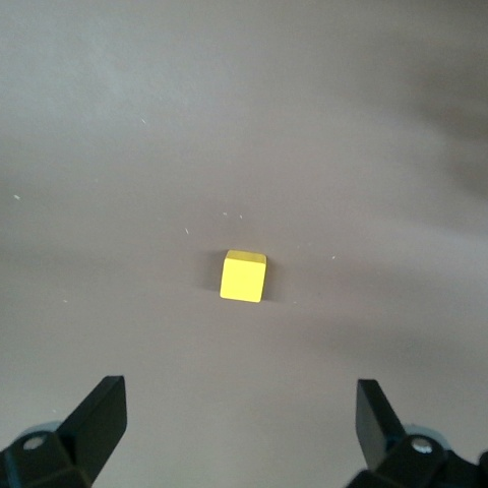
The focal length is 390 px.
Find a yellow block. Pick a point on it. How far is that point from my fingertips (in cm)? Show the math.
Where the fingertips would meet: pixel (244, 388), depth: about 16.4 cm
Yellow block: pixel (244, 268), depth: about 46.5 cm
Ahead = object depth - fingertip depth = 46.5 - 16.4 = 30.1 cm
Right of the fingertips: about -2.0 cm
Down from the fingertips: about -3.2 cm
Distance = sqrt(ahead^2 + right^2 + down^2) = sqrt(30.1^2 + (-2.0)^2 + (-3.2)^2) = 30.3 cm
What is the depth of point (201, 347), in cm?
53.9
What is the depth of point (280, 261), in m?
0.51
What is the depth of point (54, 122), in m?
0.47
